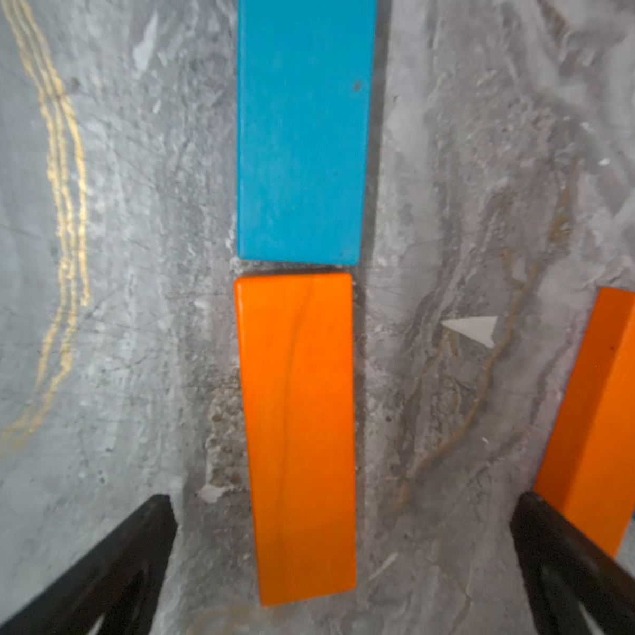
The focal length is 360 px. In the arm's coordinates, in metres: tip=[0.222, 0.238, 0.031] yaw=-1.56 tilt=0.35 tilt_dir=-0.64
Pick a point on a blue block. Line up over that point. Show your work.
Blue block: pixel (305, 54)
Spot straight below the gripper: (345, 501)
Error right in the image: about -0.010 m
Error up in the image: about 0.105 m
Image right, in the arm's axes = (cos(yaw), sin(yaw)) = (cos(-1.56), sin(-1.56)) = (0.011, -1.000)
Image up, in the arm's axes = (-sin(yaw), cos(yaw)) = (1.000, 0.011)
Move = error right * image right + error up * image up = -0.010 * (0.011, -1.000) + 0.105 * (1.000, 0.011) = (0.105, 0.011) m
Target = tip + move = (0.222, 0.238) + (0.105, 0.011) = (0.327, 0.249) m
Length of the move = sqrt(0.105^2 + 0.011^2) = 0.106 m
Lined up before moving (within 0.02 m)? 0.106 >= 0.02, so no
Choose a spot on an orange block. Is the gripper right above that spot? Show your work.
Orange block: pixel (295, 311)
Spot straight below the gripper: (345, 501)
Error right in the image: about -0.013 m
Error up in the image: about 0.051 m
Image right, in the arm's axes = (cos(yaw), sin(yaw)) = (cos(-1.56), sin(-1.56)) = (0.011, -1.000)
Image up, in the arm's axes = (-sin(yaw), cos(yaw)) = (1.000, 0.011)
Move = error right * image right + error up * image up = -0.013 * (0.011, -1.000) + 0.051 * (1.000, 0.011) = (0.051, 0.014) m
Target = tip + move = (0.222, 0.238) + (0.051, 0.014) = (0.273, 0.252) m
Length of the move = sqrt(0.051^2 + 0.014^2) = 0.053 m
Lined up (within 0.02 m)? 0.053 >= 0.02, so no
